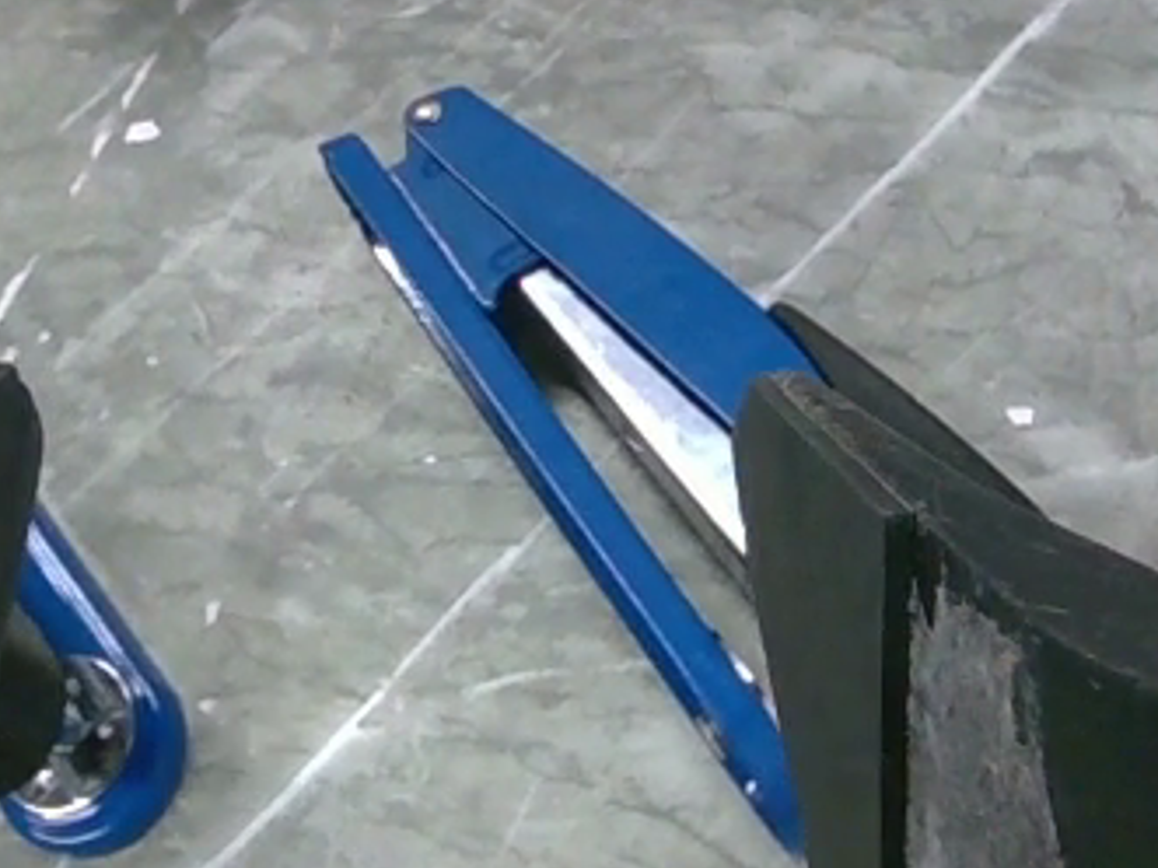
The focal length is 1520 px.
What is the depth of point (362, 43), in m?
0.349
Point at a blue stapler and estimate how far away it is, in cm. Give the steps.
Position in the image: (519, 250)
Edge pixels: (547, 509), (792, 341)
Size in pixels = √((792 - 547)² + (509 - 341)²) = 297 px
Actual size ≈ 5.1 cm
Depth = focal length · actual size / size in pixels = 1520 · 5.1 / 297 = 26.1 cm
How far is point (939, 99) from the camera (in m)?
0.299
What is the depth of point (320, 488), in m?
0.299
